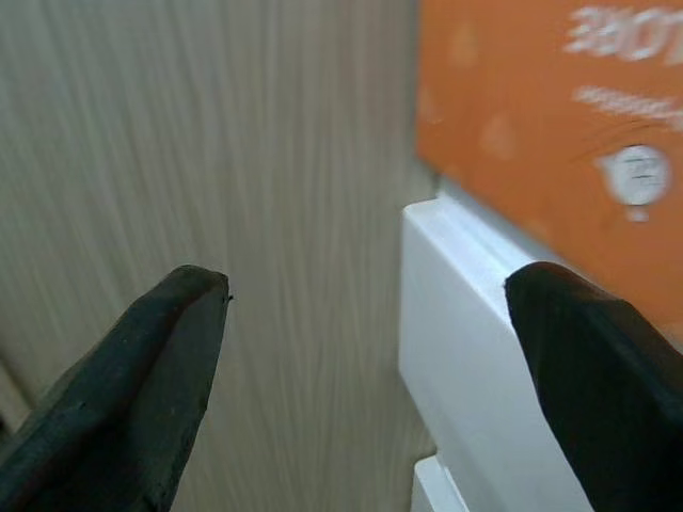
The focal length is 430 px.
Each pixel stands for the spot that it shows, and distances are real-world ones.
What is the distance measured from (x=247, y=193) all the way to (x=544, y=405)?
7.20 inches

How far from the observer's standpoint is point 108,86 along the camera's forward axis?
7.61 inches

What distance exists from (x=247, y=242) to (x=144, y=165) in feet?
0.216

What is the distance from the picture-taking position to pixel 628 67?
140 mm

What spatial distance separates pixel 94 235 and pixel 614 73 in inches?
9.50

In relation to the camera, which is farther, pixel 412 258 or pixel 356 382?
pixel 356 382

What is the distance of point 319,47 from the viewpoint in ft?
0.674

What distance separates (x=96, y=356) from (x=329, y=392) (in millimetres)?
274

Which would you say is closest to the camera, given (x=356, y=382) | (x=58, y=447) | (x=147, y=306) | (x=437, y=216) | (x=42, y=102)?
(x=58, y=447)

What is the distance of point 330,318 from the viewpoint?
0.286m

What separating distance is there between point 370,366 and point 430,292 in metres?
0.078

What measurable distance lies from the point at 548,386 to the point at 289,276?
193mm

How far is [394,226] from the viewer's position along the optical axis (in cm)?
26.2

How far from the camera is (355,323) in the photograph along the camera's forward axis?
294mm

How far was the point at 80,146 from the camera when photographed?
0.668 feet

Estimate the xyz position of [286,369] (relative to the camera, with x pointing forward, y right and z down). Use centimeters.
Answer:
(30.1, -3.7, 7.9)

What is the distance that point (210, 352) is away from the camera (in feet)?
0.287

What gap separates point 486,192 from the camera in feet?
0.735

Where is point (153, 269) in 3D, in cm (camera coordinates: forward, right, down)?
(24.4, -10.5, 0.8)

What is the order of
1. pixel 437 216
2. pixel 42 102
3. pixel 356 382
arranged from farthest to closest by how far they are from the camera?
1. pixel 356 382
2. pixel 437 216
3. pixel 42 102

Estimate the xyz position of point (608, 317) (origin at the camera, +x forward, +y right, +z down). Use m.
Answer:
(0.069, 0.043, 0.010)

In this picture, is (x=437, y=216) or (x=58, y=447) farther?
(x=437, y=216)

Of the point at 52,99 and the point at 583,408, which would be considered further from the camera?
the point at 52,99
